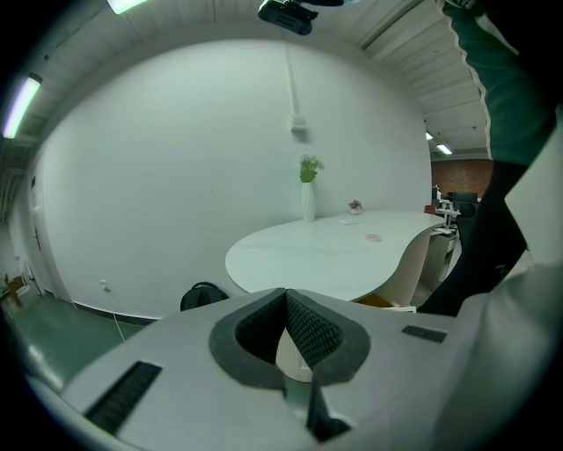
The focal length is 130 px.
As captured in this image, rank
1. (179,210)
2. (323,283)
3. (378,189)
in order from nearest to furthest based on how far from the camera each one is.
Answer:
(323,283)
(179,210)
(378,189)

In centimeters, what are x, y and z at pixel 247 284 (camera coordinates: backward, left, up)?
(-24.6, 7.2, -12.0)

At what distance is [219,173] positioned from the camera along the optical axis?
0.647 meters

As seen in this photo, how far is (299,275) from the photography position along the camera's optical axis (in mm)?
265

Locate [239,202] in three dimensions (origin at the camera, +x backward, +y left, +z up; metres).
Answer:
(-0.701, 0.242, 0.120)

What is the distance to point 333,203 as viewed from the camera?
84.5 cm

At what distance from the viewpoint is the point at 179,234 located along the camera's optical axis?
2.127ft

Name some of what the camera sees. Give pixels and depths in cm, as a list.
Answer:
- vase [308, 202]: 68.1 cm

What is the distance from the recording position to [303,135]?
714 mm

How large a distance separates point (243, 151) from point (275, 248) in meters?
0.566

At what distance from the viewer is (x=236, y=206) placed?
70.1cm

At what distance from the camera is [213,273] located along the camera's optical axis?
2.411ft

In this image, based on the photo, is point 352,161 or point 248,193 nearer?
point 248,193

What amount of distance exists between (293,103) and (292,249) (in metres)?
0.861

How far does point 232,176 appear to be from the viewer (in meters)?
0.667

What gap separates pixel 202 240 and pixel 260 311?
2.499 ft

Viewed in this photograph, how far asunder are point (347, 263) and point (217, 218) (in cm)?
66.6

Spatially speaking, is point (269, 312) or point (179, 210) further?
point (179, 210)
